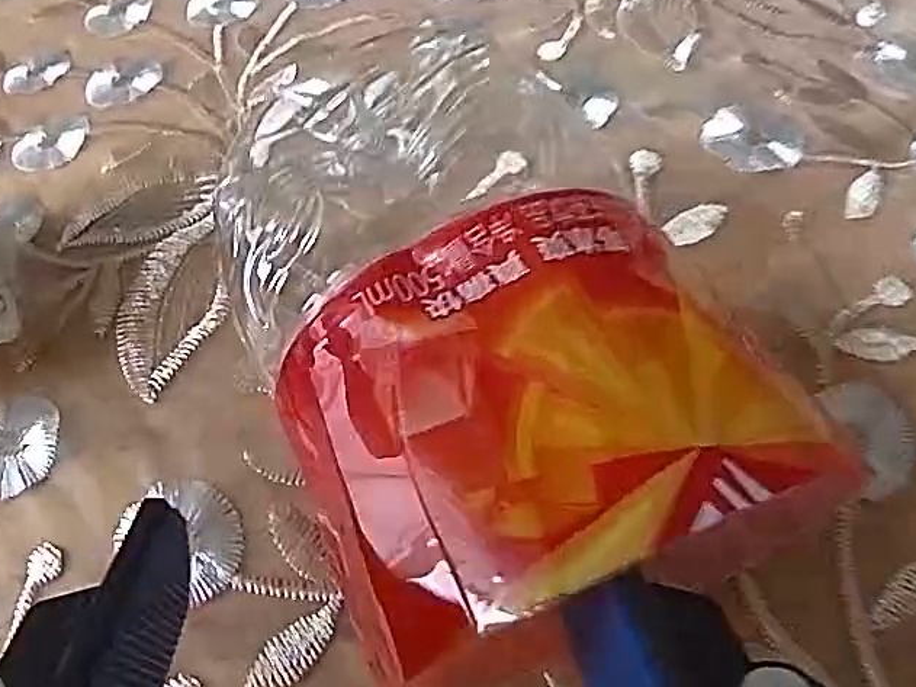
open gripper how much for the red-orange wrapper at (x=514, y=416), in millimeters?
About 60 millimeters.
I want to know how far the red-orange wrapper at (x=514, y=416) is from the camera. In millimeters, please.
About 105 millimeters.
